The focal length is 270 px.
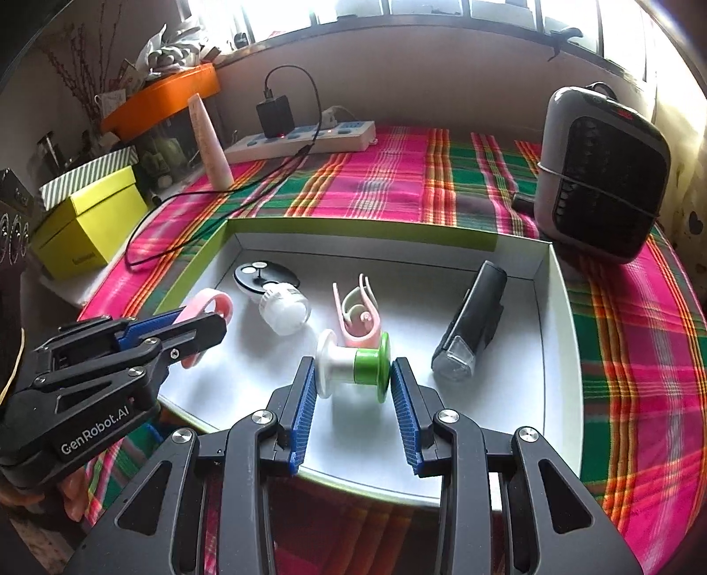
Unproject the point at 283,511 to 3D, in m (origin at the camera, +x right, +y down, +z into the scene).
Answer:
(-0.033, 0.105, 0.100)

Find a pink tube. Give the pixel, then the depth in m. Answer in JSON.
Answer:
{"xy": [212, 305], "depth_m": 0.146}

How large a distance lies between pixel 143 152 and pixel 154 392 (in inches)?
22.35

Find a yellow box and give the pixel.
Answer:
(84, 230)

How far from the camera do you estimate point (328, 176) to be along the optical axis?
28.9cm

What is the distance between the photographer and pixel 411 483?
0.102 meters

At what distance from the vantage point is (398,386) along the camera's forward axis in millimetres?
101

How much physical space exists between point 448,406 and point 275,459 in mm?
91

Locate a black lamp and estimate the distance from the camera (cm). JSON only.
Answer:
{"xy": [473, 323], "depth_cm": 12.0}

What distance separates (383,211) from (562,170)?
156 mm

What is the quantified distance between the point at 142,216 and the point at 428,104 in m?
0.542

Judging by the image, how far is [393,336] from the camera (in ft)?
0.499

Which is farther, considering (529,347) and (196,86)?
(196,86)

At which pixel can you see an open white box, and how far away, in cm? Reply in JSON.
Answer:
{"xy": [354, 230], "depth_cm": 17.7}

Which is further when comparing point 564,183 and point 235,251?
point 235,251

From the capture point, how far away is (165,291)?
0.214m

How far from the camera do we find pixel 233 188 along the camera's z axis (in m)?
0.326

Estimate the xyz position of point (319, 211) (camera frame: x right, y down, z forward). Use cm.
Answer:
(-2.9, -8.0, 24.4)

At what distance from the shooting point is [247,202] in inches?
11.29

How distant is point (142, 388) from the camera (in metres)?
0.071

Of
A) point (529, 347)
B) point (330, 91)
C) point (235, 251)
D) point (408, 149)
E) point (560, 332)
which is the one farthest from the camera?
point (330, 91)
